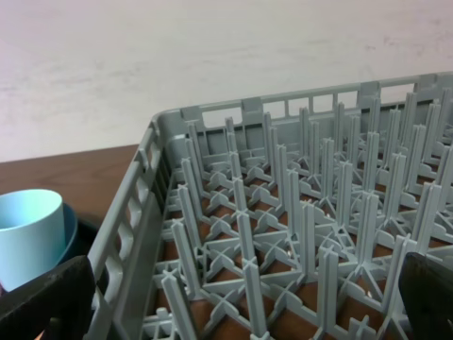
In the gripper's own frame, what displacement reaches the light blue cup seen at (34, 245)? Left 186 millimetres / down 101 millimetres / forward 142 millimetres
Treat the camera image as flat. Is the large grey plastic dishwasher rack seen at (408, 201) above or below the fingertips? Above
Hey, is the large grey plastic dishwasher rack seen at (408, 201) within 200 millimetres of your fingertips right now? No
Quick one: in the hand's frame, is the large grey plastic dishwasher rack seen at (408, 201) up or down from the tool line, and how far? Down 116 millimetres
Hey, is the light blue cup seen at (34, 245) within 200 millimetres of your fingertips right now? No
